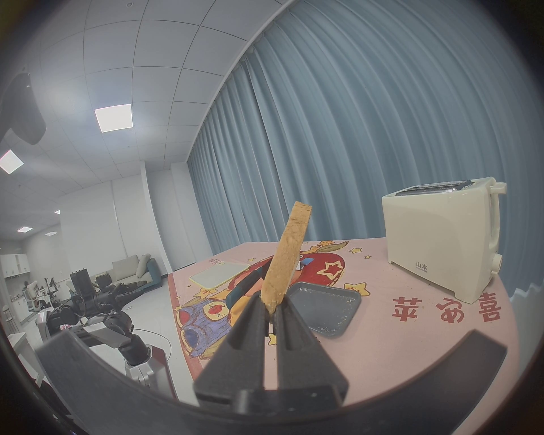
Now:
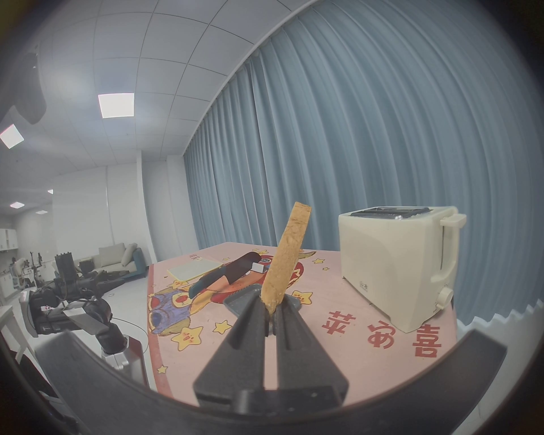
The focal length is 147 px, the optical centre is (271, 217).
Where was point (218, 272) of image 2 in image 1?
[254, 275]
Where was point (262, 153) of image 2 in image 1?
[270, 148]
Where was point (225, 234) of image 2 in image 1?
[238, 236]
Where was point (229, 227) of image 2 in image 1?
[243, 228]
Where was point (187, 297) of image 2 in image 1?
[222, 307]
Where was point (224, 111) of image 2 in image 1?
[224, 112]
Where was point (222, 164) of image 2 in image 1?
[229, 165]
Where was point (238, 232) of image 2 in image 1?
[252, 233]
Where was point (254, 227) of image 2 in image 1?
[268, 225]
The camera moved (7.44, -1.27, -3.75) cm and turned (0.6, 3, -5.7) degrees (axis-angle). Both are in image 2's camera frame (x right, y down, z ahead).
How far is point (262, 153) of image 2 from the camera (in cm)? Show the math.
Match in image 1: (270, 148)
Lens distortion: small
With the camera's turn undone = (270, 148) rotated by (-0.6, -3, 5.7) degrees = (269, 150)
Parallax in x = 269 − 262 = 7 px, too small to triangulate
Depth ≈ 137.2 cm
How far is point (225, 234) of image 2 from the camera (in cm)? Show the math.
Match in image 1: (238, 236)
Lens distortion: small
With the camera's turn undone = (238, 236) rotated by (-0.6, -3, 5.7) degrees = (228, 234)
Parallax in x = 228 − 225 = 3 px, too small to triangulate
Depth ≈ 230.0 cm
